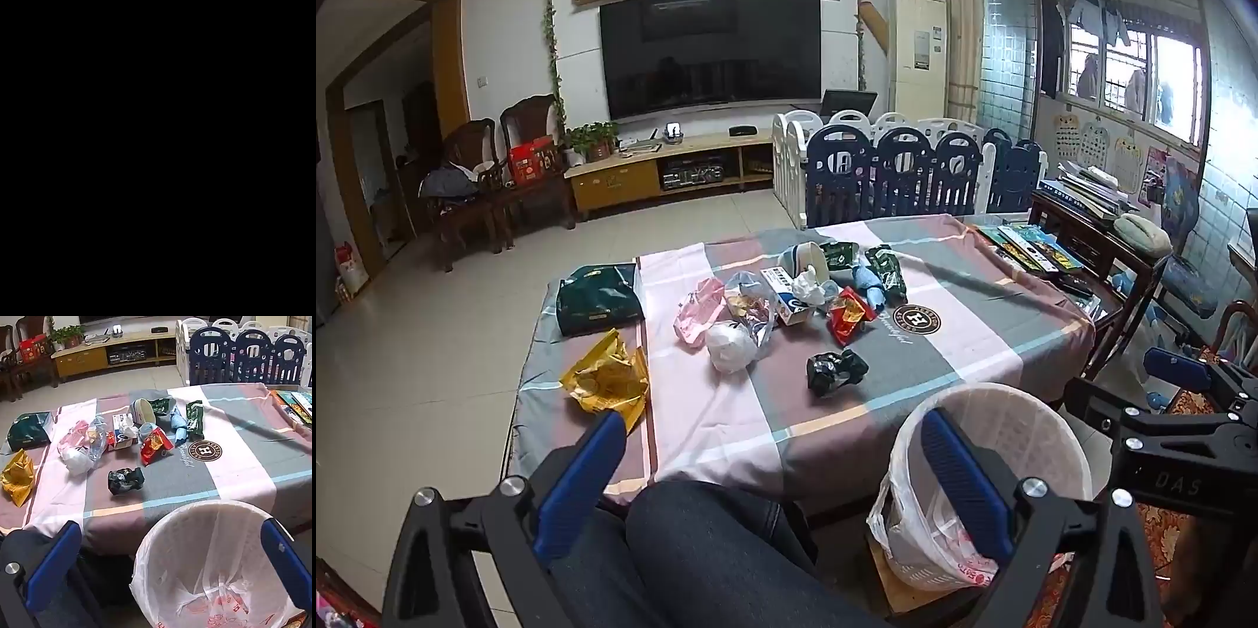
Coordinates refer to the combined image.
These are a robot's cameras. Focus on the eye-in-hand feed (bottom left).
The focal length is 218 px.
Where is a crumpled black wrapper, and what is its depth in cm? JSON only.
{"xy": [125, 480], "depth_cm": 42.5}
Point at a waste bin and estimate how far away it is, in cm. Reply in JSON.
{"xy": [203, 569], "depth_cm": 46.3}
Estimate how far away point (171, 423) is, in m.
0.60
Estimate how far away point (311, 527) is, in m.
0.81
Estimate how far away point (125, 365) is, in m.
2.50
